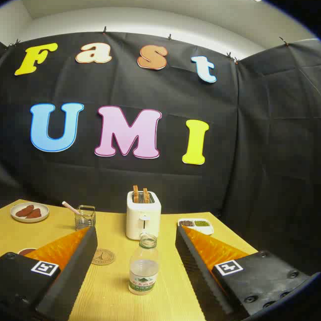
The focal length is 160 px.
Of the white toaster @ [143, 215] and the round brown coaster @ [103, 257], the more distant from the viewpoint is the white toaster.
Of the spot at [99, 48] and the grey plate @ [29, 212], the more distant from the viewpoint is the spot at [99, 48].
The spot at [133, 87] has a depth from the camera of 82.4 cm.
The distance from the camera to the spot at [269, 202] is 79.6 cm.
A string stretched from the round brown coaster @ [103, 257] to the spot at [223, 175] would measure 87.6 cm.
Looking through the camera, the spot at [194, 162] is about 94.5 cm away.
